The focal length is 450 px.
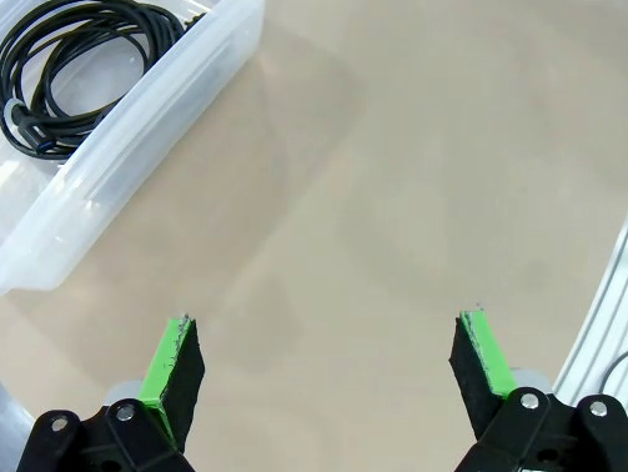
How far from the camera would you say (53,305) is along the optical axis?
0.322 meters

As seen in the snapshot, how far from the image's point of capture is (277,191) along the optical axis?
0.357m

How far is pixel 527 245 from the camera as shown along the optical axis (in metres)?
0.358

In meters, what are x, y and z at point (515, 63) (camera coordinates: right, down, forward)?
(0.204, -0.178, 0.409)

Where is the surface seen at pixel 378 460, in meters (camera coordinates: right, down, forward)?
(0.048, 0.167, 0.307)

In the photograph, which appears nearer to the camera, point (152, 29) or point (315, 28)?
point (152, 29)

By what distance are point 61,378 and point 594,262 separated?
468mm

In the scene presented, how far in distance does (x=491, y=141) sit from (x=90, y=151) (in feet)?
1.067

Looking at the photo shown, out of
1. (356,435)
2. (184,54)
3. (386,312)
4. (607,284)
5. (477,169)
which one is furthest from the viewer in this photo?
(607,284)

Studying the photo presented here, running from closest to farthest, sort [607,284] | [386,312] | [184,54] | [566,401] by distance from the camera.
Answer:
1. [184,54]
2. [386,312]
3. [566,401]
4. [607,284]

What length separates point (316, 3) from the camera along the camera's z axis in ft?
1.350

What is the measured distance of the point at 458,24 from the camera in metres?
0.417

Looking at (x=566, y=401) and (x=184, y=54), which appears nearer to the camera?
(x=184, y=54)

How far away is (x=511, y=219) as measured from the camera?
0.363 metres

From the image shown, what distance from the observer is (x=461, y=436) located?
0.314m

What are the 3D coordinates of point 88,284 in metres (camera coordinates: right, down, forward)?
(-0.180, 0.037, 0.328)

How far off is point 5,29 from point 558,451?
1.510 ft

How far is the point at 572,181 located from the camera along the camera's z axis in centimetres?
37.8

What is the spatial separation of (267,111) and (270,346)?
0.194 m

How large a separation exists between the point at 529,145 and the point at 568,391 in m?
0.305

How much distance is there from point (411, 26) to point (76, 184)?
0.340 metres

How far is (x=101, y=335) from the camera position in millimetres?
319

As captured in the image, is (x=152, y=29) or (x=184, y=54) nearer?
(x=184, y=54)
